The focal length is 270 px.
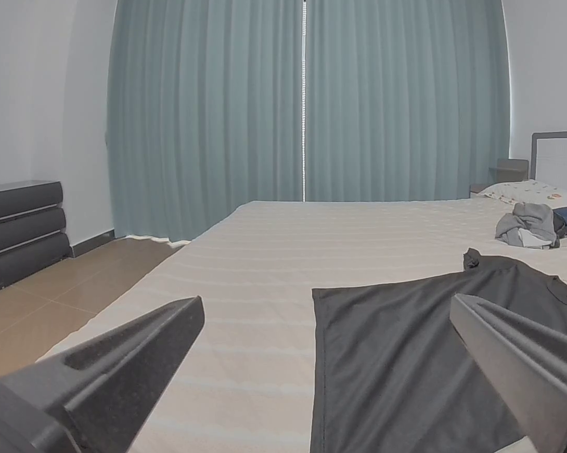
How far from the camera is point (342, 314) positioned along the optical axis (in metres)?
0.509

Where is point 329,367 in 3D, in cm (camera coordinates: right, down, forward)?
(6.3, 21.4, 38.9)

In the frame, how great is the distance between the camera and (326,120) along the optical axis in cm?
177.9

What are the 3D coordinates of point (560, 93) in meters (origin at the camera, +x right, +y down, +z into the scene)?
(1.742, -0.760, 1.009)

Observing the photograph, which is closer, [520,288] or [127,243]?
[520,288]

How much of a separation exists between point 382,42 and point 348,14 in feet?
1.073

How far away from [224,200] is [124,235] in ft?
3.330

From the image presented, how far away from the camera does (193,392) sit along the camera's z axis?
0.351 metres

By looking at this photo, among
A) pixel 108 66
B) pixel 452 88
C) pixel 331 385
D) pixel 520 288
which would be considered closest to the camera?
pixel 331 385

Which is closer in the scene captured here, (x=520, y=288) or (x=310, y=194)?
(x=520, y=288)

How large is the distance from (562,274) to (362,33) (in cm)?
189.4

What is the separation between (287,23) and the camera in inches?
62.83

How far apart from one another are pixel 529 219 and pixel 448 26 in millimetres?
1733

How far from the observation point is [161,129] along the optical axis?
1.931 m

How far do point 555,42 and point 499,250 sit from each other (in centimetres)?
162.2

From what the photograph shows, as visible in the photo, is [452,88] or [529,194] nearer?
[529,194]

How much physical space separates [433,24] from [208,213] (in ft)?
7.490

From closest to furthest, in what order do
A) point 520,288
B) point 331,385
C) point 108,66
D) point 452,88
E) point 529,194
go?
point 331,385, point 520,288, point 529,194, point 452,88, point 108,66

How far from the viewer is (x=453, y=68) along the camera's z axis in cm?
154.1

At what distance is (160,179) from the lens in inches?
80.70

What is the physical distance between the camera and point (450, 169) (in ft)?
5.812

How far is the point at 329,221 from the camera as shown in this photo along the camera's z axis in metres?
1.210

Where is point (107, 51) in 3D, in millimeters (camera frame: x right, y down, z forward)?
(-1527, -1346, 1749)
